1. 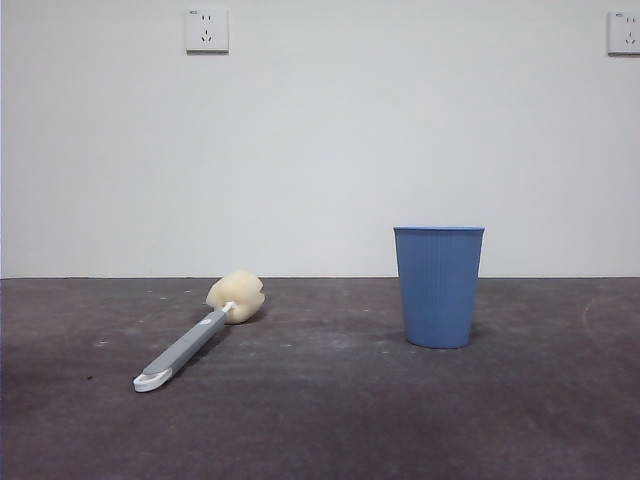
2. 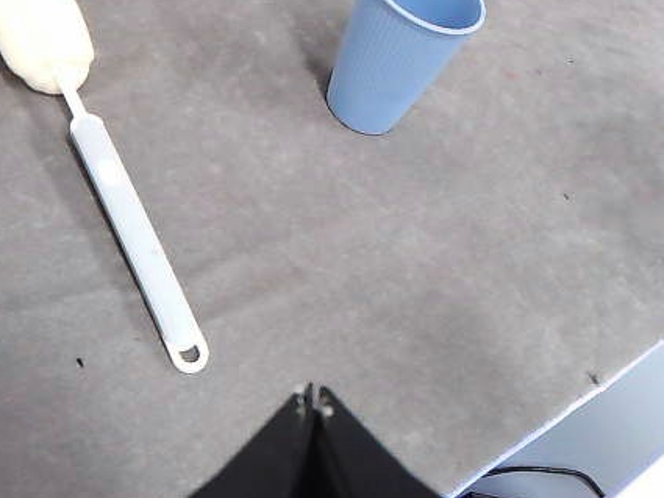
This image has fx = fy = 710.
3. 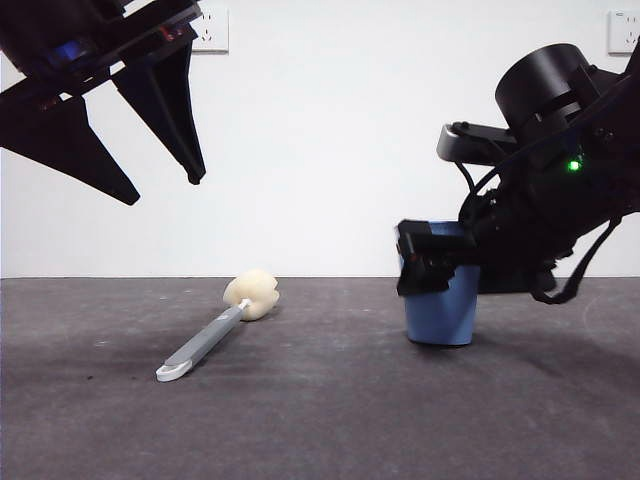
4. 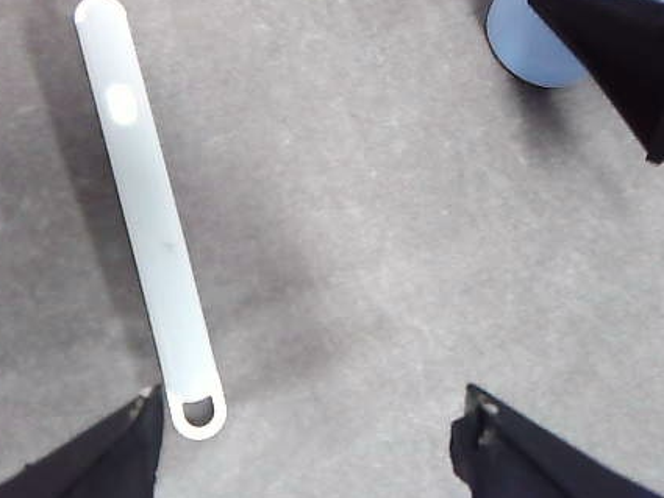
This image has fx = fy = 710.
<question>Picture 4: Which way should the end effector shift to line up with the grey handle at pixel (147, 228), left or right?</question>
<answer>Left.</answer>
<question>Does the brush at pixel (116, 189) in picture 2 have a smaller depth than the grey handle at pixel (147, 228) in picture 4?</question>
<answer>No.</answer>
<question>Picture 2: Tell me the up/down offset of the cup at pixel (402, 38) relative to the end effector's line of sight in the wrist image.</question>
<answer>0.051 meters up.</answer>
